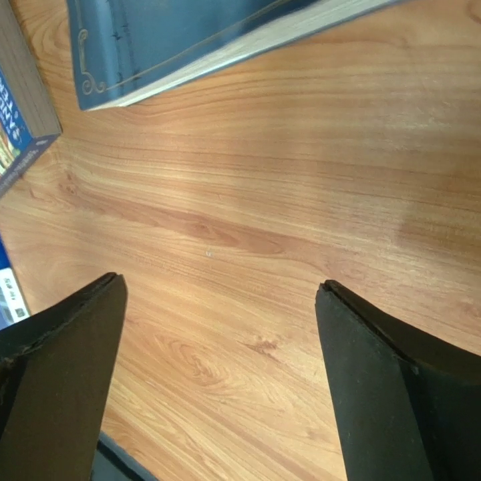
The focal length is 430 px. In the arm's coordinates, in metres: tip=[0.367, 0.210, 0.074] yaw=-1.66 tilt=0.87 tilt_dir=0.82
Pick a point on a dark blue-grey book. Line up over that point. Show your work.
Dark blue-grey book: pixel (148, 44)
Going straight down, the gripper lands at: (314, 238)
Offset right in the picture: about -0.069 m
Offset up in the picture: about 0.081 m
Picture right, in the arm's axes = (cos(yaw), sin(yaw)) = (cos(-1.66), sin(-1.66)) = (-0.089, -0.996)
Picture up, in the arm's axes = (-sin(yaw), cos(yaw)) = (0.996, -0.089)
Move = offset right * picture right + offset up * picture up = -0.069 * (-0.089, -0.996) + 0.081 * (0.996, -0.089) = (0.087, 0.062) m
Target = tip + move = (0.367, 0.210) + (0.087, 0.062) = (0.454, 0.272) m
Distance to move = sqrt(0.087^2 + 0.062^2) = 0.107 m
Lined up to begin with (within 0.02 m)? 0.107 >= 0.02, so no
